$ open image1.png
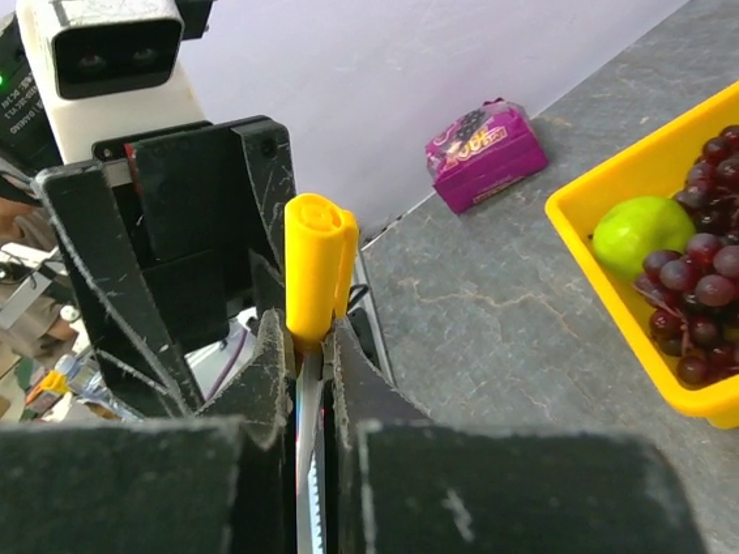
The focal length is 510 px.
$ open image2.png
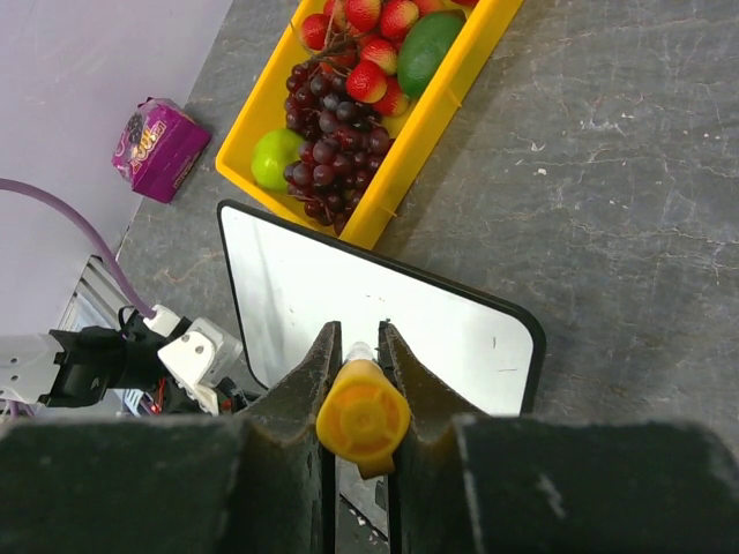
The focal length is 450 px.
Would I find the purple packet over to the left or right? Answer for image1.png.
right
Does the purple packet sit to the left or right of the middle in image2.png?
left
